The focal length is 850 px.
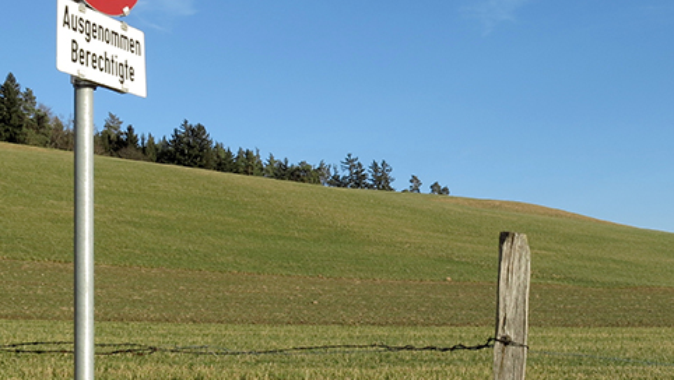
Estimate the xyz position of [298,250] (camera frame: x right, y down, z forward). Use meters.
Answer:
(-2.25, 3.66, 52.23)

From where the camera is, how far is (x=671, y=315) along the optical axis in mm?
36564

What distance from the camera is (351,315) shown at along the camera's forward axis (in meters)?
31.4

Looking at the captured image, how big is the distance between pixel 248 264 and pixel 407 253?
1276 centimetres

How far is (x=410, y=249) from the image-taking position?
57.4 m

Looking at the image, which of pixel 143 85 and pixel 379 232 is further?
pixel 379 232

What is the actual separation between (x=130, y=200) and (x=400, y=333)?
138 ft

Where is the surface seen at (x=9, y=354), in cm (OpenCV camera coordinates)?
(-525, 264, 1445)

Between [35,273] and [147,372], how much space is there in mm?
28064

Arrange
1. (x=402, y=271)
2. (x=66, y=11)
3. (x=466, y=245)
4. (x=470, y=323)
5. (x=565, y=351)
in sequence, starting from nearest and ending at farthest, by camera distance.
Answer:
(x=66, y=11), (x=565, y=351), (x=470, y=323), (x=402, y=271), (x=466, y=245)

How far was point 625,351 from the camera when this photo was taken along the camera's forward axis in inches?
711

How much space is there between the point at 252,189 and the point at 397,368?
202 feet

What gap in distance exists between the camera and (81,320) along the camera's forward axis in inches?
145

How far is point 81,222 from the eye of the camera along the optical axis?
3687mm

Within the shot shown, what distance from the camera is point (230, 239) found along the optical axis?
53.5m

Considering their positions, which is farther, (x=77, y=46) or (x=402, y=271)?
(x=402, y=271)

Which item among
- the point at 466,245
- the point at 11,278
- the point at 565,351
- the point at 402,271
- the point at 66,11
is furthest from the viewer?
the point at 466,245

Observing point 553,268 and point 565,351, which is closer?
point 565,351

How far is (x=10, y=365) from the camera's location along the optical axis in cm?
1295

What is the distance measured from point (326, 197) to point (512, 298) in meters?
72.6

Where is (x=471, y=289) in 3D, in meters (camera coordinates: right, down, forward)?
(6.98, 5.15, 43.75)

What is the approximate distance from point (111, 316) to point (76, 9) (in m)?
25.4

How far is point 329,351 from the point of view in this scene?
17.1 meters
